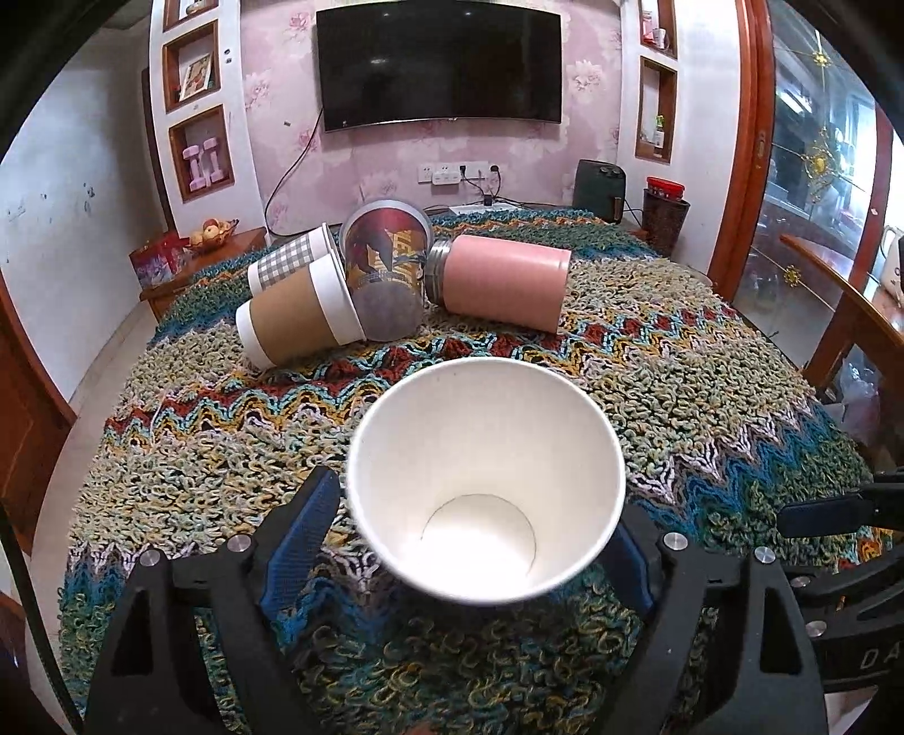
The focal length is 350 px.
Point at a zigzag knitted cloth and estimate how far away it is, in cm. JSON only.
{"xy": [726, 437], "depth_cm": 17.7}
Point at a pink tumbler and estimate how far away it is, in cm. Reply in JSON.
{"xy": [494, 279], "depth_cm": 23.4}
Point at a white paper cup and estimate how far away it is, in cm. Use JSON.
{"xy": [485, 478], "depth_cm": 14.6}
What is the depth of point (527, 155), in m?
1.409
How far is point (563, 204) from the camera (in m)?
1.616
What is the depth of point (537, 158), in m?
1.425
